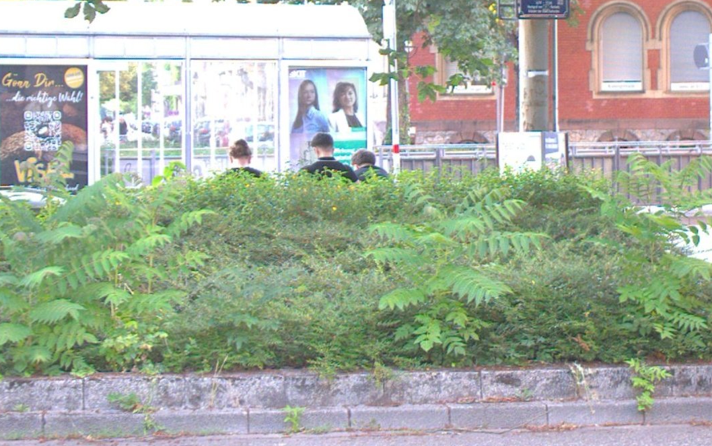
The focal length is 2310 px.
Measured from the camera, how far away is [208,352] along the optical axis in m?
11.9

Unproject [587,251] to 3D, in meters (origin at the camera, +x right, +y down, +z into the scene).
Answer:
(1.41, 0.17, 14.10)

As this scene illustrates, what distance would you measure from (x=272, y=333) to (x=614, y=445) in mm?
1925

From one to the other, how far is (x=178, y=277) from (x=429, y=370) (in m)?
1.38

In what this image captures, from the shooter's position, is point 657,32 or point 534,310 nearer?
point 534,310

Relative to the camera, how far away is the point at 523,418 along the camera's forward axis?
11.6 metres

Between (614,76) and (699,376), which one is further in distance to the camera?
(614,76)

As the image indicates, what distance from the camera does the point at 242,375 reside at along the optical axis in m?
11.8

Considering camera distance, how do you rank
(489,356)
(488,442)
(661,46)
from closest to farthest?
1. (488,442)
2. (489,356)
3. (661,46)

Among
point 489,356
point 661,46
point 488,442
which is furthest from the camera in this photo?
point 661,46

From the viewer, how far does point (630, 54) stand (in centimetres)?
6717

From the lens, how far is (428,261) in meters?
11.9

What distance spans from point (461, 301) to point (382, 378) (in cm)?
74

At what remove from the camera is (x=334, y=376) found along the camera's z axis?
11.7m

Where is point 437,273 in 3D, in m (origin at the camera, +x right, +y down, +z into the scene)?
(0.47, 0.29, 13.43)

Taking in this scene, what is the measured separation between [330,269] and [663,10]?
54.2m

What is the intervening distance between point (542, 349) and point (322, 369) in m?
1.16

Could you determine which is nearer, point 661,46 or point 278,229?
point 278,229

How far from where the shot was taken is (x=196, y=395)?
11.6 metres

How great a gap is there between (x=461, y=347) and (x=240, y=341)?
1142 millimetres

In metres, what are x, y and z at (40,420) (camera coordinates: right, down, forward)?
(-1.55, 0.96, 11.33)

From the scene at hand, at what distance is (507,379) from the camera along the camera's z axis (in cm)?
1178

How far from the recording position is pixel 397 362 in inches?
471
